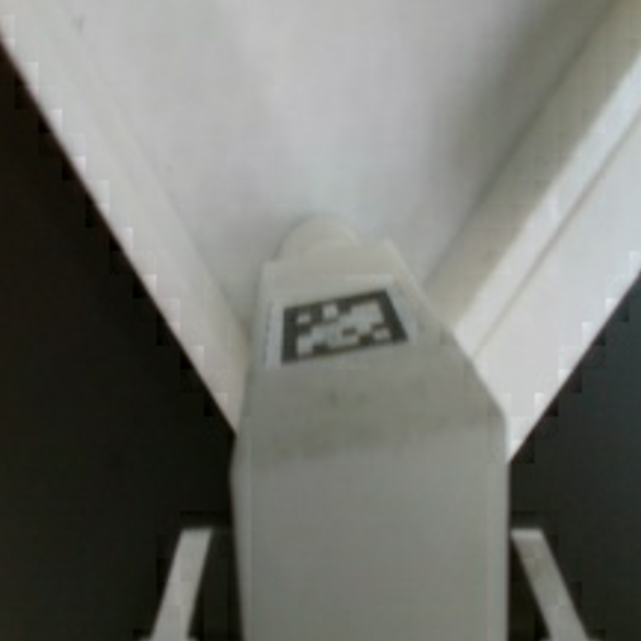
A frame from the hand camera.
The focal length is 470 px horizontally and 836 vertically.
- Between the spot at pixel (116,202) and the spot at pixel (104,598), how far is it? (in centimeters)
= 8.1
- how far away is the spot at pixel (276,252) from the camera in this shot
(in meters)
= 0.137
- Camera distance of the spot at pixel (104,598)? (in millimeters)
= 150
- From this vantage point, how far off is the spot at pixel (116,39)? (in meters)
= 0.124
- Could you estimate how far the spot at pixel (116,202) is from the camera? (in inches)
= 4.2
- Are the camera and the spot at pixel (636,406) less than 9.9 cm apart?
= No.
